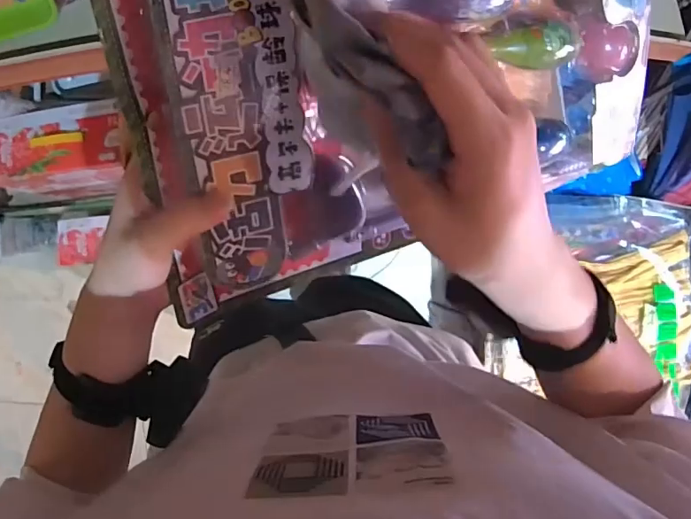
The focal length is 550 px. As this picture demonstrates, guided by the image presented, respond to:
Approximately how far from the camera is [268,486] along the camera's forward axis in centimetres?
23.8

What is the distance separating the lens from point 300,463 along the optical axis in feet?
0.86

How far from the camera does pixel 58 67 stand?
409 millimetres

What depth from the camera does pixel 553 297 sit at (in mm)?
267

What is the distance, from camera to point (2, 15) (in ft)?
1.03

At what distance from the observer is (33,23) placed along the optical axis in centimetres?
32.4

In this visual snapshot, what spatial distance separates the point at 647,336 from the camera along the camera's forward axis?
0.90 metres

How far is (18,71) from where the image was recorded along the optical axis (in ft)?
1.32

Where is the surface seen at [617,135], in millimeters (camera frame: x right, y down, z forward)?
(233, -101, 414)

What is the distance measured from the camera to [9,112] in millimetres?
801
